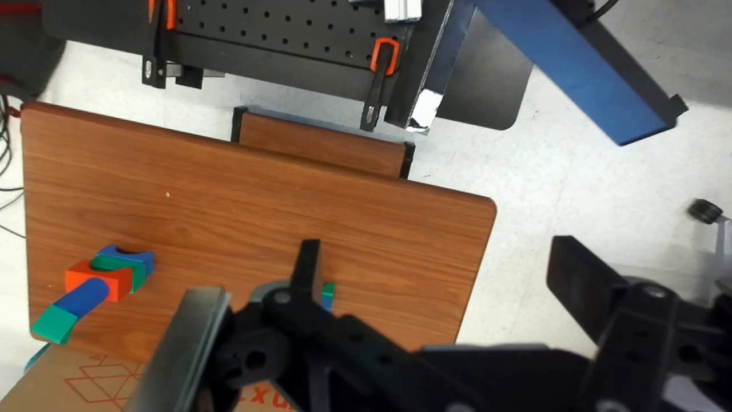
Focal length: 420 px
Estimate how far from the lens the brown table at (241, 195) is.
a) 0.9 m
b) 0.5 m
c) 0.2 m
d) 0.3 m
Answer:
b) 0.5 m
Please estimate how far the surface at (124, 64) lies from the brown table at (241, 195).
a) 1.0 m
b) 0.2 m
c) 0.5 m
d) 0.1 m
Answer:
a) 1.0 m
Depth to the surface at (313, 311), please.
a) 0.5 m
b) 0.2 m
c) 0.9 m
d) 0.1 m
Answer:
d) 0.1 m
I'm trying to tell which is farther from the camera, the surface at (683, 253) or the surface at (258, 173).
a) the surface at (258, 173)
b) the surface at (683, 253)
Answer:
b) the surface at (683, 253)
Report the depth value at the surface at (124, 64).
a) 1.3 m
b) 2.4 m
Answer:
a) 1.3 m
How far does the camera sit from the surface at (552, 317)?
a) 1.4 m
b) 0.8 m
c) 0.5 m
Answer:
a) 1.4 m
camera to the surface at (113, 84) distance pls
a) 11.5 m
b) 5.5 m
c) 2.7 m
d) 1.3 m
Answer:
d) 1.3 m
